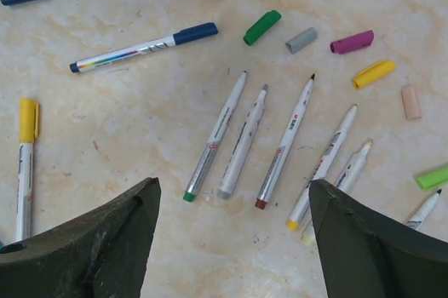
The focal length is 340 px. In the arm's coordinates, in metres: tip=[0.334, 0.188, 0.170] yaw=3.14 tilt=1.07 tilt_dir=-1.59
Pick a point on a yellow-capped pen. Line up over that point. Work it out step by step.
Yellow-capped pen: pixel (25, 163)
Going straight down, the gripper lands at: (231, 194)
Gap right in the image ~ -0.182 m
Gap up in the image ~ 0.026 m
Image right, in the arm's axes = (cos(yaw), sin(yaw)) = (cos(3.14), sin(3.14)) = (-1.000, 0.002)
Image up, in the arm's axes = (-sin(yaw), cos(yaw)) = (-0.002, -1.000)
Move = gap right * image right + gap up * image up = -0.182 * (-1.000, 0.002) + 0.026 * (-0.002, -1.000) = (0.182, -0.026) m
Target = tip + move = (0.334, 0.188) + (0.182, -0.026) = (0.516, 0.162) m
Distance to move = sqrt(0.182**2 + (-0.026)**2) = 0.184 m
Lined up before moving (within 0.02 m)? 0.184 >= 0.02, so no
